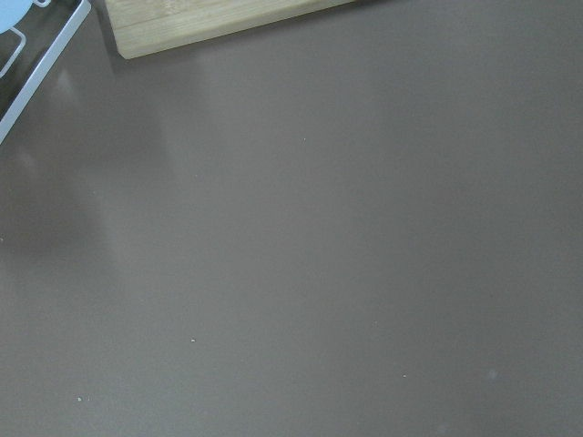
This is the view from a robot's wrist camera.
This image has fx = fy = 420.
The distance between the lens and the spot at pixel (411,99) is 0.376 metres.
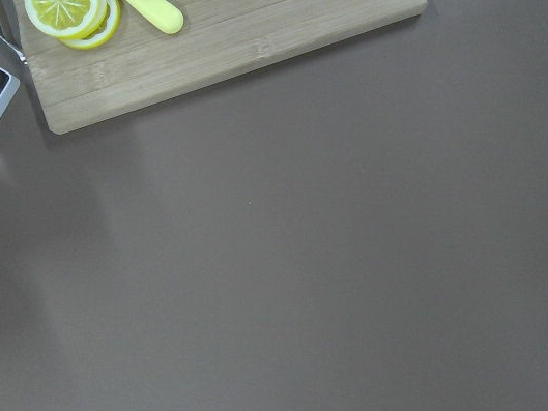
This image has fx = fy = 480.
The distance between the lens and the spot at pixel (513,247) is 0.404 metres.
